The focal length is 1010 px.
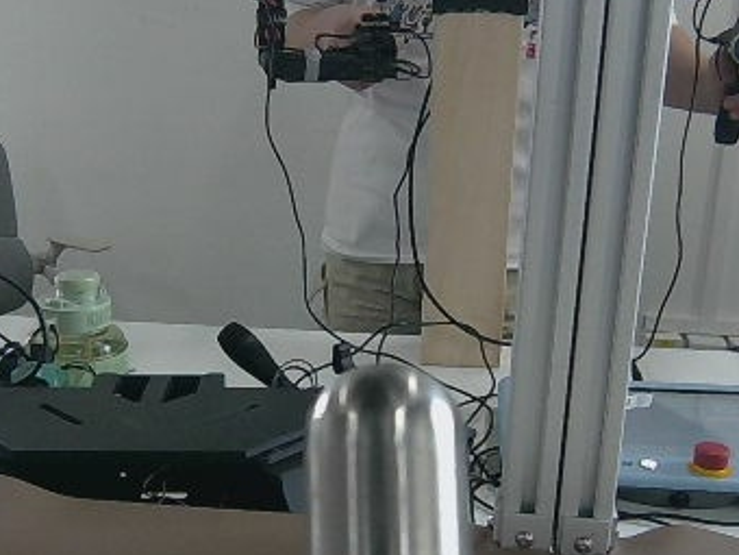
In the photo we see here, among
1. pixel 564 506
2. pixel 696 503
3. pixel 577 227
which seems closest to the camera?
pixel 577 227

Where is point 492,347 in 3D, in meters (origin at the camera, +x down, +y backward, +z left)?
(0.081, -1.171, -0.141)

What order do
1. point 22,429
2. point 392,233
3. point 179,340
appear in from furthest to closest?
point 392,233
point 179,340
point 22,429

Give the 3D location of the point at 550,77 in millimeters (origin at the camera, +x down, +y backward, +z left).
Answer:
(-98, -512, -89)

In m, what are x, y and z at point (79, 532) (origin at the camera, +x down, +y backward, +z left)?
(0.149, -0.578, 0.170)

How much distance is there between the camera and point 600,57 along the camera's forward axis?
509mm

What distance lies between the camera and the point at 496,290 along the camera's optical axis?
1.159 m

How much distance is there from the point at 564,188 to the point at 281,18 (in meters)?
0.730

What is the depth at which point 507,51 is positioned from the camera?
1.097 meters

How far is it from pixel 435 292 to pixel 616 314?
632mm

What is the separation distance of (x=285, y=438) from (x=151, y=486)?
9.5 cm

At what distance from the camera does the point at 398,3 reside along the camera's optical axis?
44.69 inches

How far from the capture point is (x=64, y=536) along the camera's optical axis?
1.875 feet

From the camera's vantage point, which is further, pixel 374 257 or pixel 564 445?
pixel 374 257

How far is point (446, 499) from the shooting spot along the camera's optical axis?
4.67 inches

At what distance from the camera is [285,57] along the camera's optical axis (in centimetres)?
120.1

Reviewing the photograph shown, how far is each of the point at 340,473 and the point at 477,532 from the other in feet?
1.611

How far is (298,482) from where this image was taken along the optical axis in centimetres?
65.2

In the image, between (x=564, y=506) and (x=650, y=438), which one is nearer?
(x=564, y=506)

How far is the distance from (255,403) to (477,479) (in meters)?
0.234

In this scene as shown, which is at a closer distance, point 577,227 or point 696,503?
point 577,227

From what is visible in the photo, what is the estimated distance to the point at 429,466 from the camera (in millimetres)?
119

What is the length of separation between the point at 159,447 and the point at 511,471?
0.236 m
